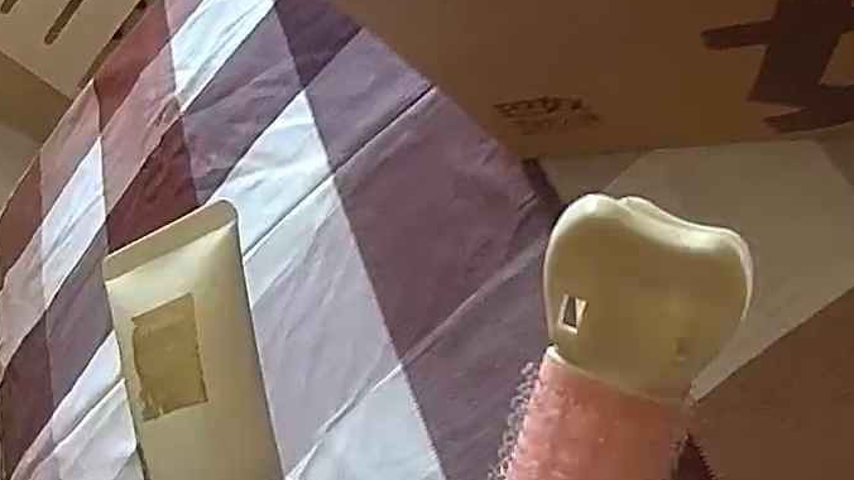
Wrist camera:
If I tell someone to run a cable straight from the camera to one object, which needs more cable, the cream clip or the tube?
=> the tube
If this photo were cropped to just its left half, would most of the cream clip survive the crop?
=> no
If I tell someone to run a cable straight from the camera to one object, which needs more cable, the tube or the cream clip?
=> the tube
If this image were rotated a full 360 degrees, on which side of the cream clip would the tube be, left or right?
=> left
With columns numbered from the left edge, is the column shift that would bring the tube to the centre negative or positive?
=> positive
